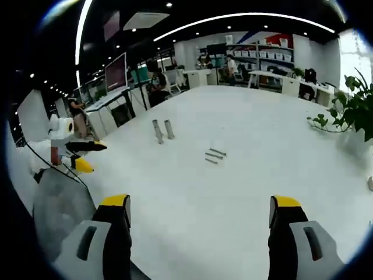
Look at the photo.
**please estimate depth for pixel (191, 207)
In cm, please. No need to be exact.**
Approx. 20 cm.

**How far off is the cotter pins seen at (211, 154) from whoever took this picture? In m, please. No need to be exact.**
Approx. 0.30 m.

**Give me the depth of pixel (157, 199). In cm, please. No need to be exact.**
Approx. 22 cm.

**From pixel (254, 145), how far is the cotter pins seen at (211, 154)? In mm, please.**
Approx. 123 mm.

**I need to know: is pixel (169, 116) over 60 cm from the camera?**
No.

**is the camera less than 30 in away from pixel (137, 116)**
Yes.

